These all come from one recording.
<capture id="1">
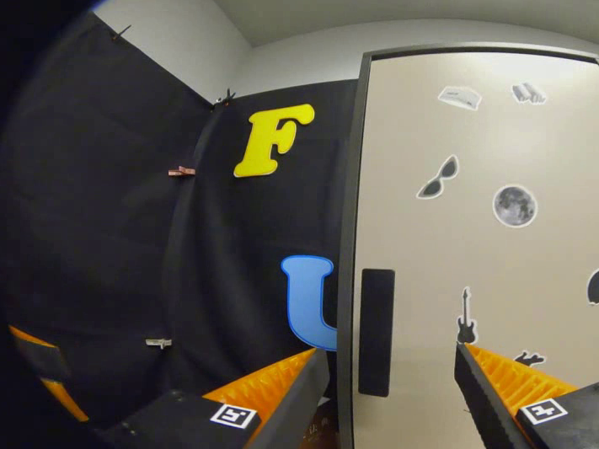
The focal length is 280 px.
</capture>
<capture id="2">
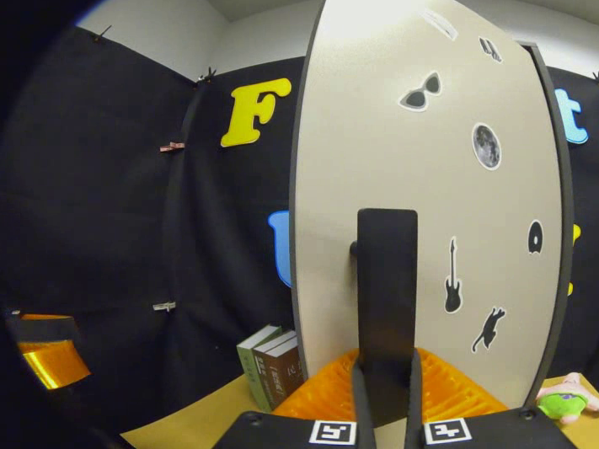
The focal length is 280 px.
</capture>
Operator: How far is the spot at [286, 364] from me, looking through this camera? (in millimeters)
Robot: Estimated at 578 millimeters.
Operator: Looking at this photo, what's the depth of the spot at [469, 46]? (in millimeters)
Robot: Its depth is about 209 millimeters.
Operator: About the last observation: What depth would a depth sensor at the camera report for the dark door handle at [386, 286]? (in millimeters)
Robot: The camera is 124 millimeters from the dark door handle at [386, 286].
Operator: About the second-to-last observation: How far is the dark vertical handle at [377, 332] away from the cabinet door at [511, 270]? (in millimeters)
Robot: Just about 155 millimeters.
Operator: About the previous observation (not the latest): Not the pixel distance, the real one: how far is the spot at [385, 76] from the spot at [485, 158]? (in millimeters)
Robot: Roughly 210 millimeters.
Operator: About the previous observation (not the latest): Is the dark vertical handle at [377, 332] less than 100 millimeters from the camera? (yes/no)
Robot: no
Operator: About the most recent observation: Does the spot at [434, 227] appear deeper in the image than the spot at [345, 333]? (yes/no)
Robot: yes
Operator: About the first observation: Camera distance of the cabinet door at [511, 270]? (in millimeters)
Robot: Close to 193 millimeters.
